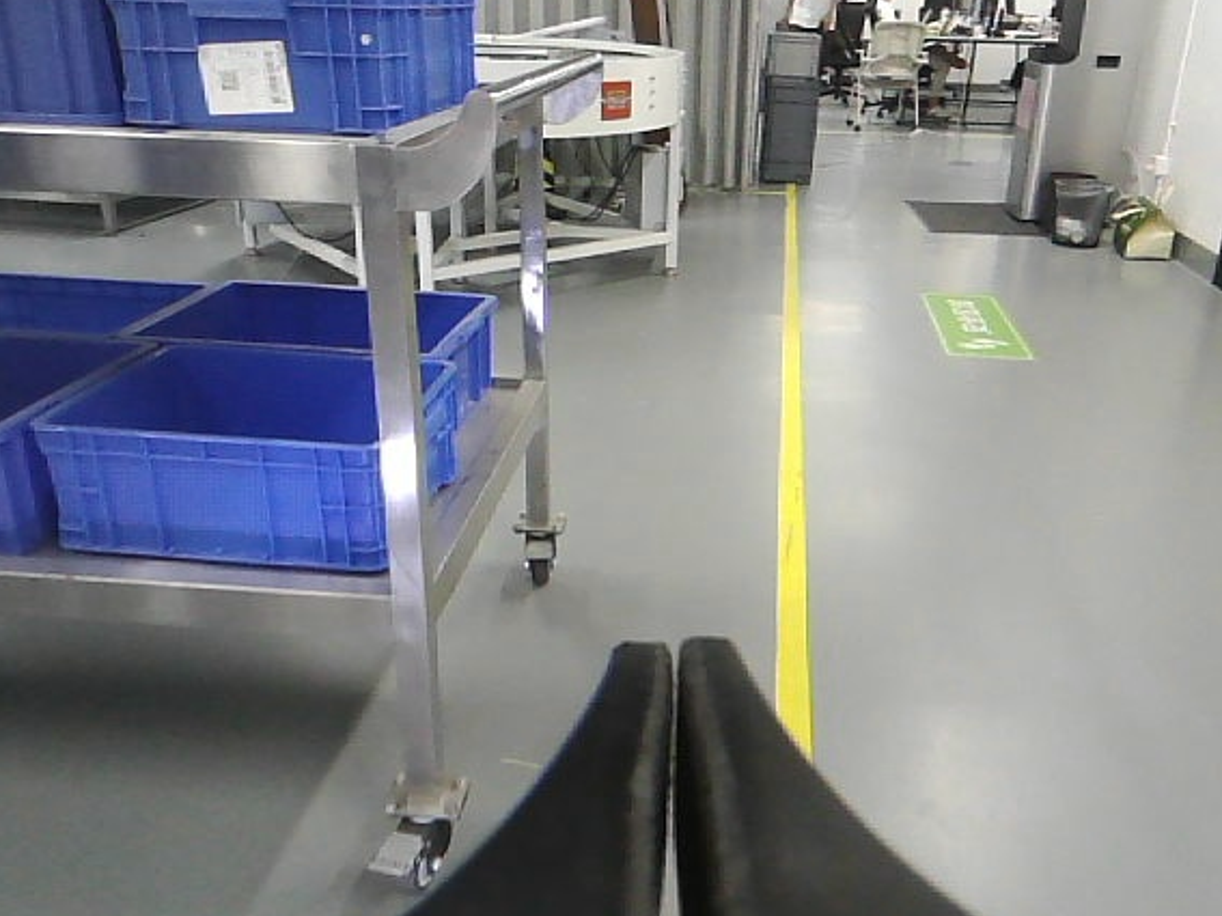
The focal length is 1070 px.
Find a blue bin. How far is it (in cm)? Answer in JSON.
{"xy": [210, 453], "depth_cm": 123.0}
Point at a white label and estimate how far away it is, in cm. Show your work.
Pixel: (244, 72)
Endpoints: (204, 80), (290, 76)
Apparent span = √((290 - 204)² + (80 - 76)²) = 86 px
Actual span ≈ 9.6 cm
Distance from the camera = focal length · actual span / apparent span = 1070 · 9.6 / 86 = 119.4 cm
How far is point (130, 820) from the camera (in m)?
1.418
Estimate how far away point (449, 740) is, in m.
1.585
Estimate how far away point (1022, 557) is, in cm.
217.5
